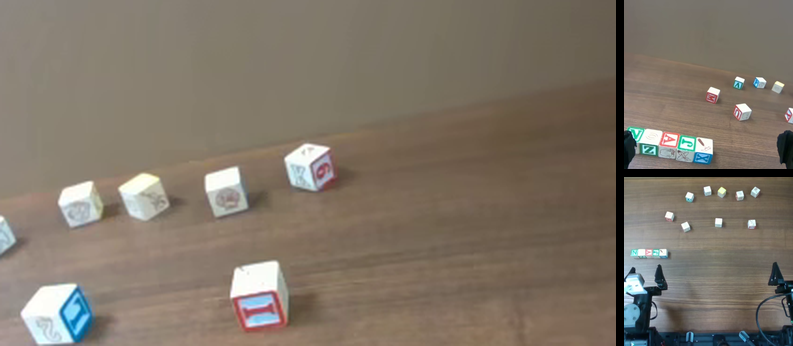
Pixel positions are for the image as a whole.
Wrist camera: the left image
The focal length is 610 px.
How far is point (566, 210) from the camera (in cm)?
42.1
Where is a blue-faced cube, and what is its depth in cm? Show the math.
Position in the image: (56, 315)
Opposite edges: (21, 319), (92, 312)
Apparent size = √((92 - 21)² + (319 - 312)²) = 71 px
True size ≈ 4.7 cm
Depth = focal length × true size / apparent size = 610 × 4.7 / 71 = 40.4 cm
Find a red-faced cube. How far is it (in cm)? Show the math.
Position in the image: (259, 294)
Opposite edges: (254, 264), (264, 328)
Apparent size = √((264 - 254)² + (328 - 264)²) = 65 px
True size ≈ 4.1 cm
Depth = focal length × true size / apparent size = 610 × 4.1 / 65 = 38.5 cm
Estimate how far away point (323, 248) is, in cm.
45.2
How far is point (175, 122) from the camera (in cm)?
63.4
